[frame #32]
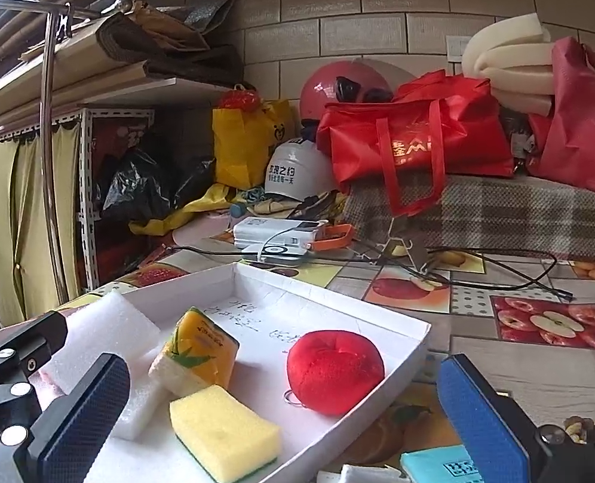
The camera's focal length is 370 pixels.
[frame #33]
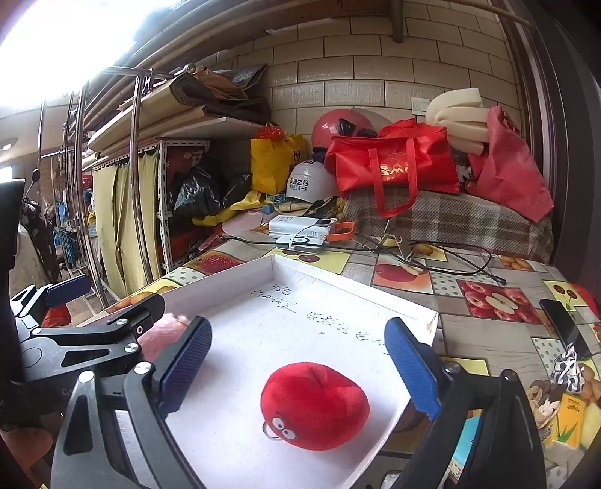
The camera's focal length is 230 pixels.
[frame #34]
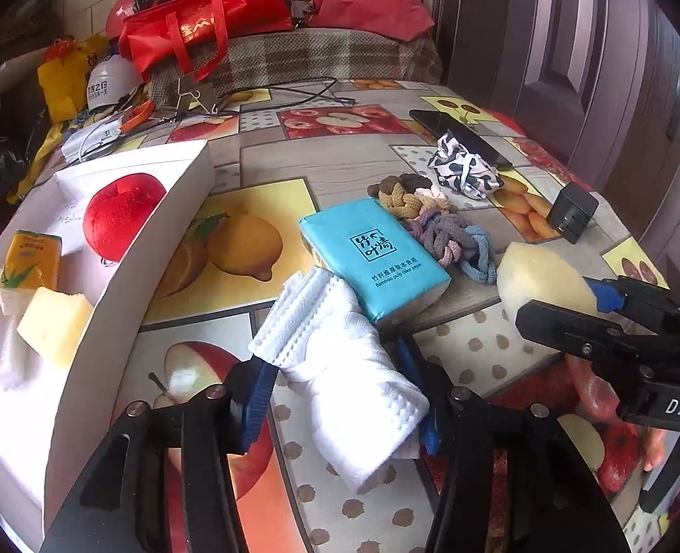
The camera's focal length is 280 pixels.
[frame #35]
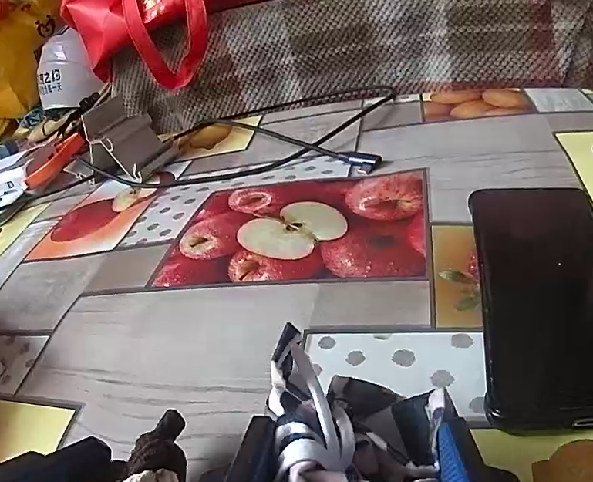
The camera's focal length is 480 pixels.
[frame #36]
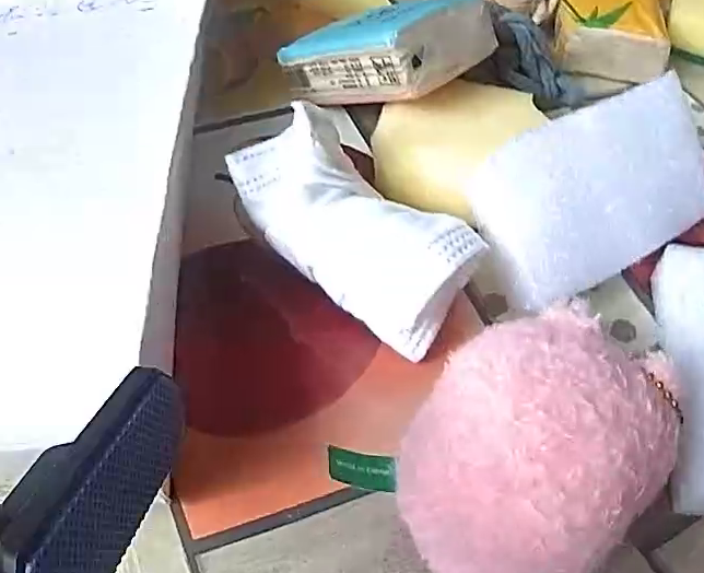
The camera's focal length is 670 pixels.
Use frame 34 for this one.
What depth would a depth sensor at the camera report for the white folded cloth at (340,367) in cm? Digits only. 8.9
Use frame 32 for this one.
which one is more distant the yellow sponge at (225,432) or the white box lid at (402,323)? white box lid
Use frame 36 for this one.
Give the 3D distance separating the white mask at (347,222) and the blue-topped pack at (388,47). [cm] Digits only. 6.6
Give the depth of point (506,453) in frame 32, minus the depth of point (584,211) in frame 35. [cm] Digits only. -16.5
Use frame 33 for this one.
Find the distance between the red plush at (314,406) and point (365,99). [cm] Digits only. 107.3
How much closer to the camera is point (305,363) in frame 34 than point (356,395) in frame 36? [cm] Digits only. 9.3
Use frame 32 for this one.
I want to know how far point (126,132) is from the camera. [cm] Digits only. 108.5
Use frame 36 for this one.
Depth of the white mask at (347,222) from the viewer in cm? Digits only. 18.6
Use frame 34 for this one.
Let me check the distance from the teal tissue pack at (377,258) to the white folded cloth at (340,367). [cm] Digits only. 6.0
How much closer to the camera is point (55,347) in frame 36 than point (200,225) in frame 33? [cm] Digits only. 87.1
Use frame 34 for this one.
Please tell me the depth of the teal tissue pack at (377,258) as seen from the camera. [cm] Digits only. 13.1
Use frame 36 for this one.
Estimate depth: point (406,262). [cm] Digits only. 17.7
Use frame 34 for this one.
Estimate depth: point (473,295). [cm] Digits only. 15.4
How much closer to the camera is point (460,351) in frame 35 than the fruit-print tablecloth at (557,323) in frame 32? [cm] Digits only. 15.4
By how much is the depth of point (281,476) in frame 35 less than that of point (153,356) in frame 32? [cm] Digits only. 14.2
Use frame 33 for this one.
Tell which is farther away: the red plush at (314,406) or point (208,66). point (208,66)
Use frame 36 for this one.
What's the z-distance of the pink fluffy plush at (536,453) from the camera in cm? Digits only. 12.8
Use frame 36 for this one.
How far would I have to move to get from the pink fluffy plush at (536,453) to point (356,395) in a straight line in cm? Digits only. 6.9
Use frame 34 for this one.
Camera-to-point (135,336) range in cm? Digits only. 12.2
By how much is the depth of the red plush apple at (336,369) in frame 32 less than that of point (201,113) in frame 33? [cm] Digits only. 36.6
